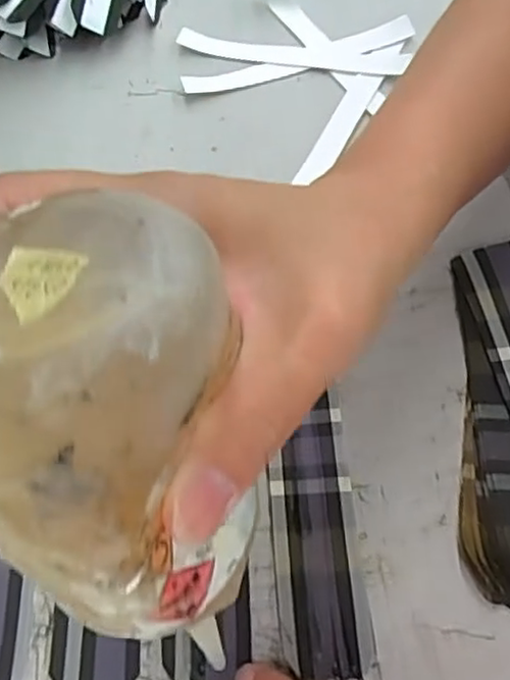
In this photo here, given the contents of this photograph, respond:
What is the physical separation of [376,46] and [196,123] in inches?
4.68

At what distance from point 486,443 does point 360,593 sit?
0.244ft

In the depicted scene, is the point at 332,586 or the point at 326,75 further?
the point at 326,75

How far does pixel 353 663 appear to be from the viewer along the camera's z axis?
245 millimetres

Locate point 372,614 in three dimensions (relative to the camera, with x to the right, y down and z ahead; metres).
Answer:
(0.040, 0.094, 0.251)

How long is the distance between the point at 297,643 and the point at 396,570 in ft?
0.14

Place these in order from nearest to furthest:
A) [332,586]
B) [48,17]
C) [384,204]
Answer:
[384,204] < [332,586] < [48,17]

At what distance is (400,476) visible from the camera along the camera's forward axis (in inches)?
10.70

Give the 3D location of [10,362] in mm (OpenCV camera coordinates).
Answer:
(-40, 3, 106)

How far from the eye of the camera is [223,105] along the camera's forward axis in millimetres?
363

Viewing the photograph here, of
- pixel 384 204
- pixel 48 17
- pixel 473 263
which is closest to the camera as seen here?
pixel 384 204

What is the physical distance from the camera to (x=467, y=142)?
0.22m

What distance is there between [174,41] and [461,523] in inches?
11.94

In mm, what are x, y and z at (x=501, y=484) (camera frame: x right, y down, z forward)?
(91, 52, 264)

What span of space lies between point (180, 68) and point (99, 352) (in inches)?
12.38

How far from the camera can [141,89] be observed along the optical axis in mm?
371

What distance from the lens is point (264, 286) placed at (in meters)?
0.16

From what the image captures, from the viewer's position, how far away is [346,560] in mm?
259

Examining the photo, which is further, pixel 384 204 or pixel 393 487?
pixel 393 487

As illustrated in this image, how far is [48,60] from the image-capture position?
0.38 meters

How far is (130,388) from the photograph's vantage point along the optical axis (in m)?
0.11

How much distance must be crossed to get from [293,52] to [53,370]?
1.078 ft
